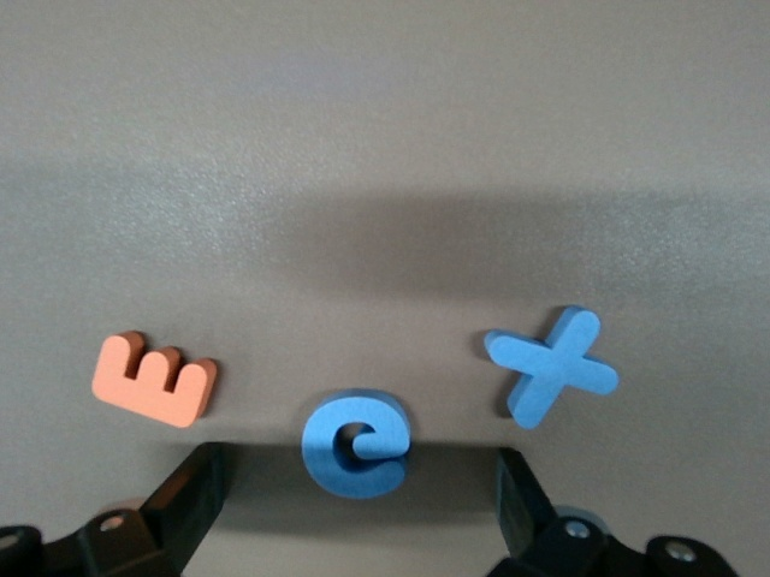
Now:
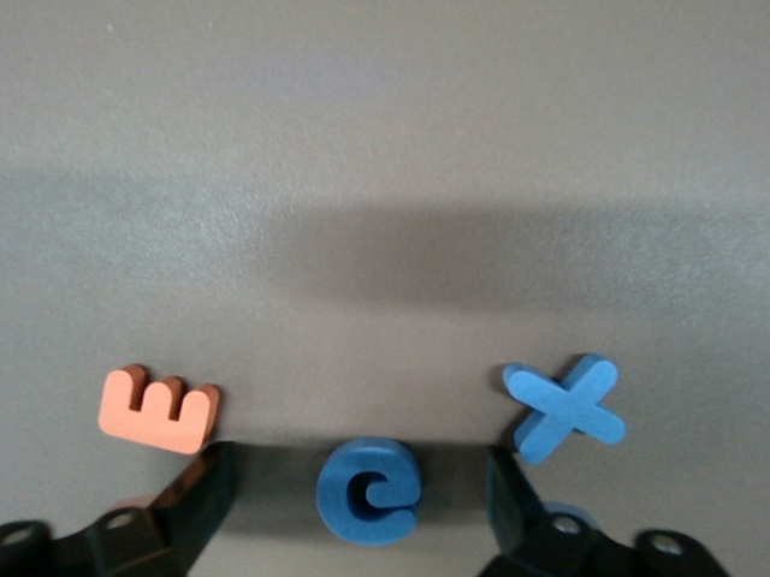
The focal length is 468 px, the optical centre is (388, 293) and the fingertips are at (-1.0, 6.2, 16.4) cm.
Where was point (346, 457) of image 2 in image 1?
[332, 406]
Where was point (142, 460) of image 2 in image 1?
[135, 438]
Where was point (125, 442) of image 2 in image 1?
[119, 411]
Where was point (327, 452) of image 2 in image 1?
[315, 408]
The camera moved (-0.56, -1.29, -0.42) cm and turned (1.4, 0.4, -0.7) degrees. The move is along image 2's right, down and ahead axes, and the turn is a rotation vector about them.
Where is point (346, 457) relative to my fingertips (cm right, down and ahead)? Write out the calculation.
Match in image 1: (332, 406)
Lens distortion: small
Corrected for the turn = (332, 406) rotated by (-1.4, -0.4, 0.7) degrees = (327, 418)
Parallax in y = 418 - 457 = -39 px
Pixels from centre = 418 - 293 = 125 px
Depth = (focal length · move down - pixels from centre · move ahead) / parallax = (468 · (-1.29) - 125 · (-0.42)) / (-39) = (-603.72 - (-52.5)) / (-39) = -551.22 / (-39) = 14.1 cm
Right of the camera = (x - centre x) · depth / focal length = (346 - 388) · 14.1 / 468 = -1.3 cm
Down from the camera = (y - centre y) · depth / focal length = (457 - 293) · 14.1 / 468 = 4.9 cm
From the fingertips = (right, down, depth) - fingertips = (-1.3, 4.9, 14.1) - (-1.0, 6.2, 16.4) = (-0.3, -1.3, -2.3) cm
Would closing now pinch that exact spot? maybe
